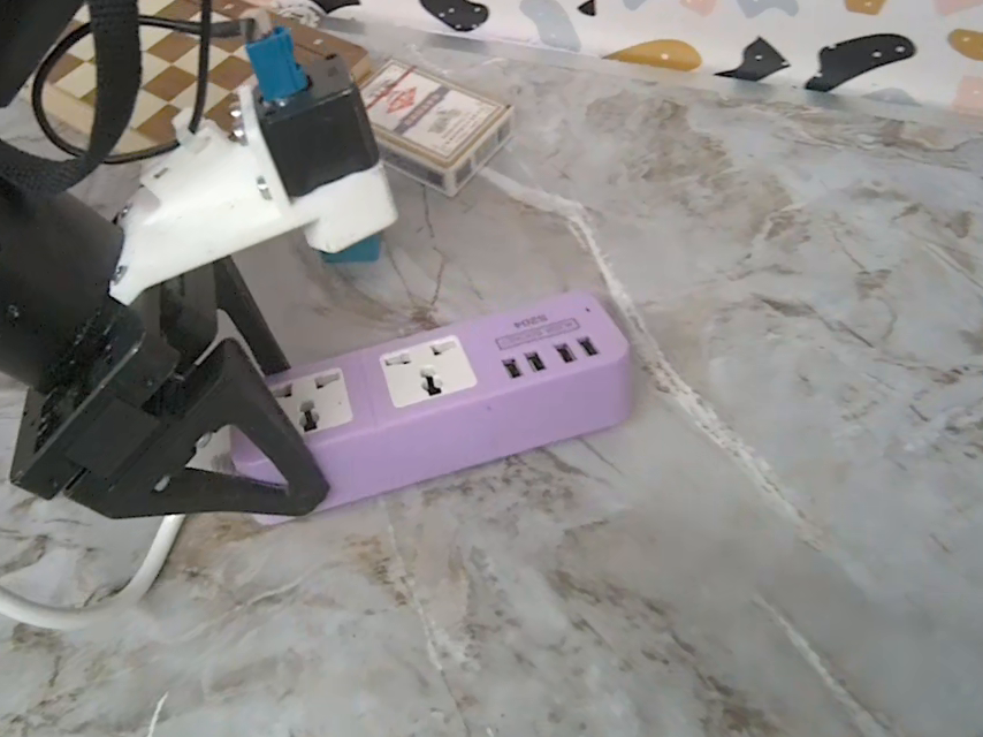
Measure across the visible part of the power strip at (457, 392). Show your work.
Actual size ≈ 5.1 cm
Opposite edges: (440, 331), (478, 463)
Apparent size = √((478 − 440)² + (463 − 331)²) = 137 px
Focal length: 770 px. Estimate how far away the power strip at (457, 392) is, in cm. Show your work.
Depth = focal length × actual size ÷ apparent size = 770 × 5.1 ÷ 137 = 28.7 cm
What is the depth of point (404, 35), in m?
0.527
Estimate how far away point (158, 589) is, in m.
0.305
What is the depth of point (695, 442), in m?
0.316
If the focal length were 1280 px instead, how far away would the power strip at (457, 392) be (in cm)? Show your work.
Depth = focal length × actual size ÷ apparent size = 1280 × 5.1 ÷ 137 = 47.6 cm
